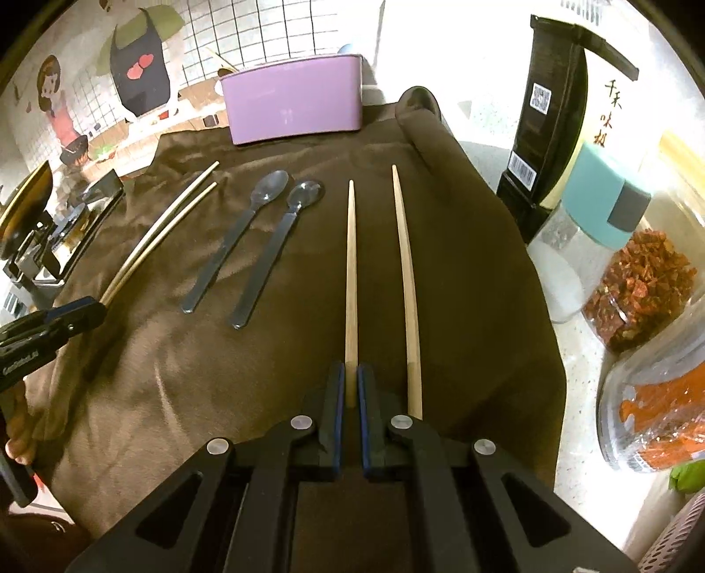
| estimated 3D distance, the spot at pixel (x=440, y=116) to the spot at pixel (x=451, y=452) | 0.32 meters |
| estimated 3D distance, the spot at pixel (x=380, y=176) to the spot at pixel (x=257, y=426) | 0.23 meters |
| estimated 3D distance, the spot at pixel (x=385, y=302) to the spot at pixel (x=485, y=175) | 0.18 meters |
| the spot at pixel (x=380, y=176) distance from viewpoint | 0.24 meters |
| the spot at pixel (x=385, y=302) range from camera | 0.16 meters |
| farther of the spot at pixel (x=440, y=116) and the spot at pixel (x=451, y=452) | the spot at pixel (x=440, y=116) |
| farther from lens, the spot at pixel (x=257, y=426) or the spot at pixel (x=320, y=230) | the spot at pixel (x=320, y=230) |
